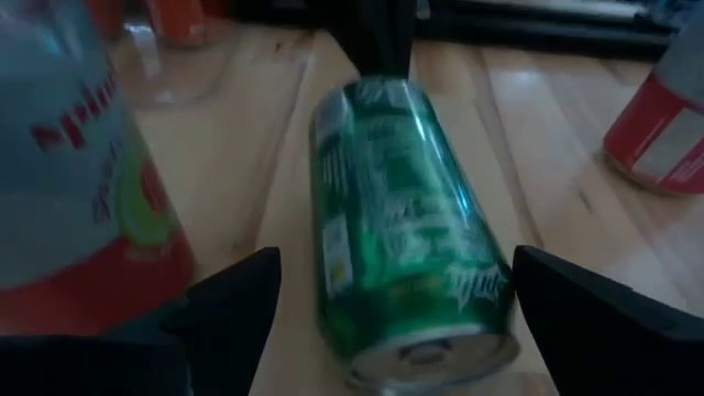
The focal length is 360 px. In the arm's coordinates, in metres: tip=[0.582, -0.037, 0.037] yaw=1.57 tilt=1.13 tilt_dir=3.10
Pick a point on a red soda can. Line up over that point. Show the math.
Red soda can: at (177, 20)
Spot straight below the gripper: (390, 259)
Gap right in the picture ~ -0.152 m
Gap up in the picture ~ 0.237 m
Picture right, in the arm's axes = (cos(yaw), sin(yaw)) = (cos(1.57), sin(1.57)) = (0.001, 1.000)
Picture up, in the arm's axes = (-sin(yaw), cos(yaw)) = (-1.000, 0.001)
Move = gap right * picture right + gap up * picture up = -0.152 * (0.001, 1.000) + 0.237 * (-1.000, 0.001) = (-0.237, -0.152) m
Goal = tip + move = (0.582, -0.037) + (-0.237, -0.152) = (0.345, -0.189) m
Distance to move = sqrt((-0.237)**2 + (-0.152)**2) = 0.282 m
Lined up before the move (within 0.02 m)? 0.282 >= 0.02, so no
